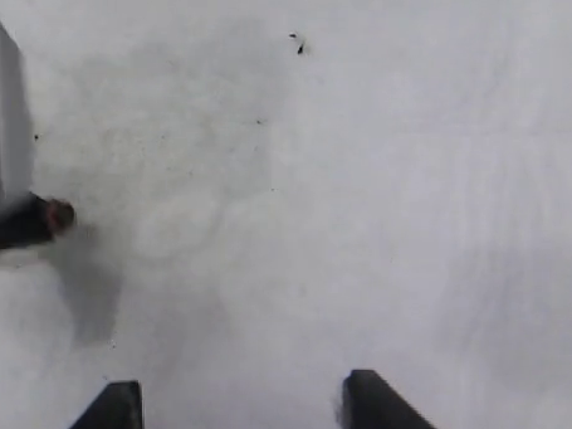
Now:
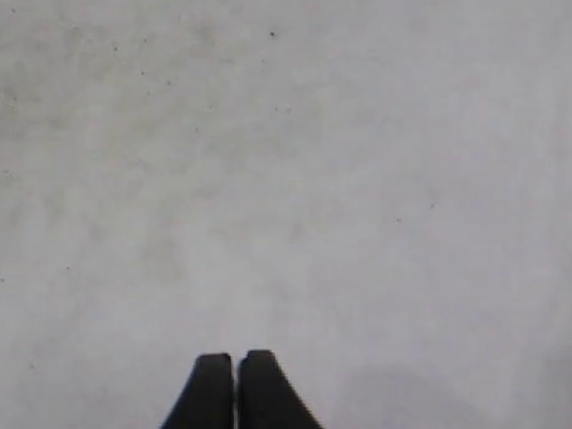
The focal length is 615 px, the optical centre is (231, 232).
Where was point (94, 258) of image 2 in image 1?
[169, 326]
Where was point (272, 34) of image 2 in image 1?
[257, 120]
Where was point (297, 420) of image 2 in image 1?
on the gripper
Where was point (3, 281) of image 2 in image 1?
[113, 349]
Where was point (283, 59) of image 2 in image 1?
[269, 145]
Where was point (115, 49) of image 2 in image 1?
[141, 148]
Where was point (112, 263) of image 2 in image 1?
[182, 328]
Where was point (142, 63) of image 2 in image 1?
[165, 159]
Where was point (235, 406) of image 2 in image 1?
on the gripper
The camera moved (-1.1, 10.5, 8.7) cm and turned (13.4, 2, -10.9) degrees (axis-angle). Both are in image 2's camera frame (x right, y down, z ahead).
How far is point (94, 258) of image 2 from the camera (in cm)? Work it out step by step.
In image 1: (169, 326)
Lens distortion: small
Corrected for the turn = (169, 326) rotated by (-13.4, -2, 10.9) degrees = (110, 465)
Parallax in y = 465 - 258 = 207 px
Pixels from centre = 465 - 232 = 233 px
Depth = (focal length × move down - pixels from centre × move ahead) / parallax = (615 × 10.5 - 233 × 8.7) / 207 = (6457.5 - 2027.1) / 207 = 4430.4 / 207 = 21.4 cm
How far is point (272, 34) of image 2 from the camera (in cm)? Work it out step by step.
In image 1: (257, 120)
Lens distortion: small
Corrected for the turn = (257, 120) rotated by (-13.4, -2, 10.9) degrees = (242, 269)
Parallax in y = 269 - 34 = 235 px
Pixels from centre = 269 - 232 = 37 px
Depth = (focal length × move down - pixels from centre × move ahead) / parallax = (615 × 10.5 - 37 × 8.7) / 235 = (6457.5 - 321.9) / 235 = 6135.6 / 235 = 26.1 cm
